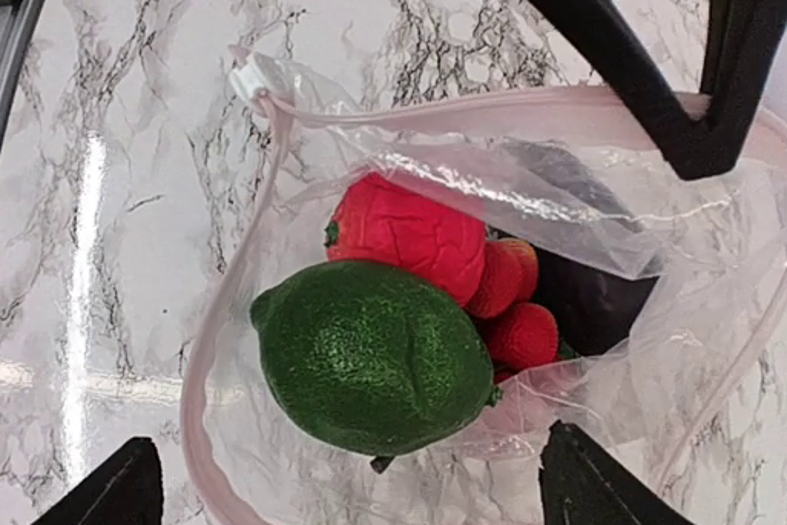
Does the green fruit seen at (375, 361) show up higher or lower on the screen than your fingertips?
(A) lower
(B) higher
(B) higher
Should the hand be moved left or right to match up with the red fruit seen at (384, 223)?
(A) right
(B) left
(A) right
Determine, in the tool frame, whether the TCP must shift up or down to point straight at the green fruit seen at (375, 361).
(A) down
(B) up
(A) down
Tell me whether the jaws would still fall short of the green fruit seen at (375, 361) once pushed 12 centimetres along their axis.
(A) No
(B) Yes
(A) No
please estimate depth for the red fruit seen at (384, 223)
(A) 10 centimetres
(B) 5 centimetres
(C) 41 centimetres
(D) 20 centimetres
(D) 20 centimetres
